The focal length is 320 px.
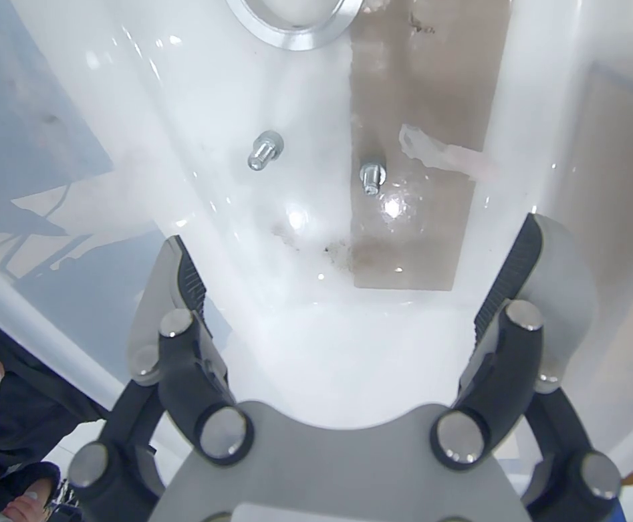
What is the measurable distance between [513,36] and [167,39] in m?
0.135

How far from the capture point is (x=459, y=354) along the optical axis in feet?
0.837

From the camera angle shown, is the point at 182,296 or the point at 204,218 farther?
the point at 204,218

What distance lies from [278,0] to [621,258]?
15.6 centimetres

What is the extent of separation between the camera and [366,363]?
28.4 centimetres

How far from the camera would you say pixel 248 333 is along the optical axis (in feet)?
0.896

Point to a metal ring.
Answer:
(302, 35)

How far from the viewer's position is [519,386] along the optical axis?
0.069 meters

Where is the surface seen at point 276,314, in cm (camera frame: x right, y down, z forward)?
(-2.7, 3.9, 24.9)

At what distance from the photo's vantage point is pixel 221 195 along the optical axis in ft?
0.573

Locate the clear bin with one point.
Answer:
(575, 81)

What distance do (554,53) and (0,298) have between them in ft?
0.649

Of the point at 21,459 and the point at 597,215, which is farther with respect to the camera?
the point at 21,459

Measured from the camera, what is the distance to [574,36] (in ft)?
0.320

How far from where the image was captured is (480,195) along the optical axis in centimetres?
15.1

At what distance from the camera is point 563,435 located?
0.075m

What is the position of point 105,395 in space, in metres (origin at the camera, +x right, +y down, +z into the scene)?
(-0.076, 0.049, 0.123)

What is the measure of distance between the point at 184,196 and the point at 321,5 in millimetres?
117

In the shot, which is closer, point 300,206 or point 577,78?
point 577,78
